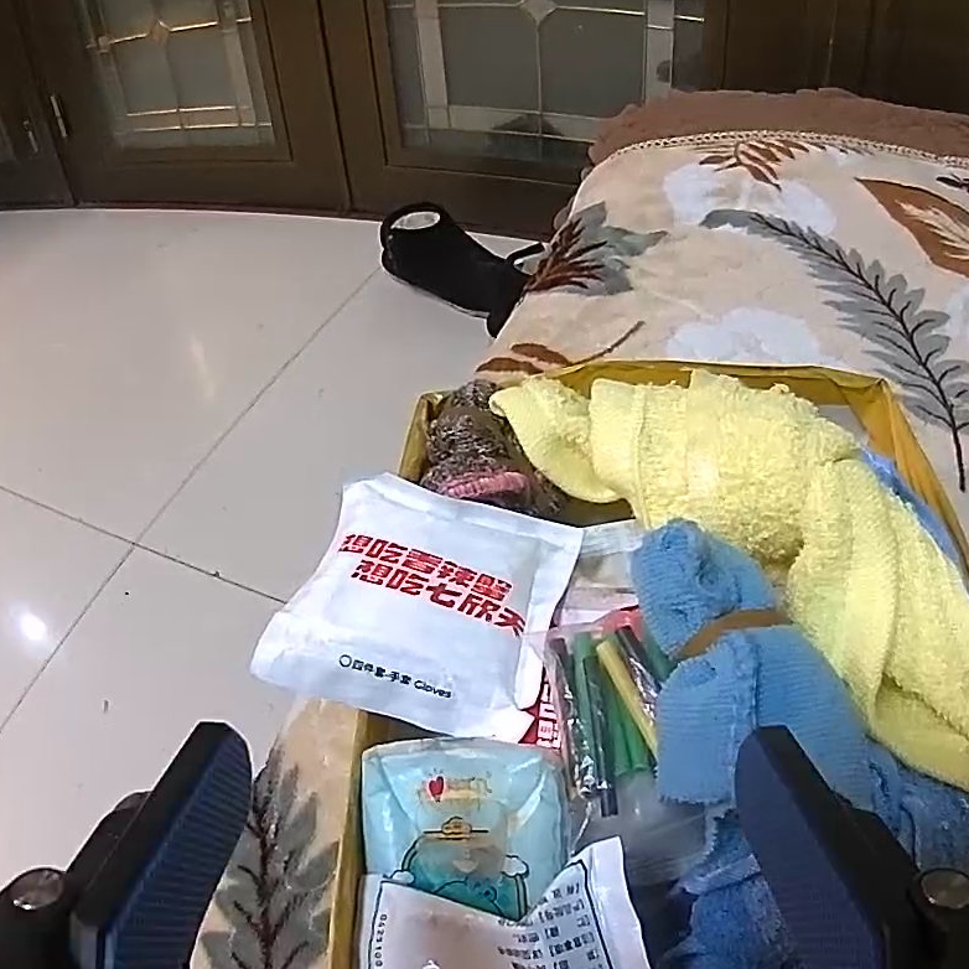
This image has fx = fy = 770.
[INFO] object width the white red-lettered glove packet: 6.8 cm
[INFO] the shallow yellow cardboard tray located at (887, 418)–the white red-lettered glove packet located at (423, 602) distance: 19.0 cm
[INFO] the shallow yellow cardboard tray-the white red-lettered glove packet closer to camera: the white red-lettered glove packet
